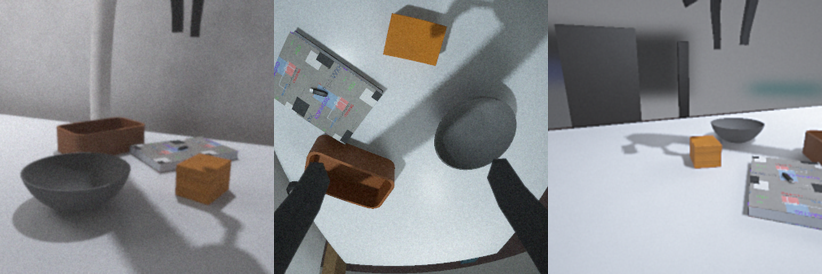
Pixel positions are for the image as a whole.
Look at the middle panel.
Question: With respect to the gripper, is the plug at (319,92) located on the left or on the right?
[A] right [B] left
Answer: [B] left

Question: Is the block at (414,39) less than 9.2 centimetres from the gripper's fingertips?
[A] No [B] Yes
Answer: [A] No

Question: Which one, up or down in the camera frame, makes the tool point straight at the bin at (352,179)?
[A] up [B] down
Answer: [B] down

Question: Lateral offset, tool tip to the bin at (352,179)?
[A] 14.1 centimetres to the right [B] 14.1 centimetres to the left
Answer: [B] 14.1 centimetres to the left

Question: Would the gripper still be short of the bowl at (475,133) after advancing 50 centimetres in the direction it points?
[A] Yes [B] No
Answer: [B] No

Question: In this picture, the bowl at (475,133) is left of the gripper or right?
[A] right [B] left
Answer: [A] right

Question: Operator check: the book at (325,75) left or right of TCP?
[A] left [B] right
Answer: [A] left

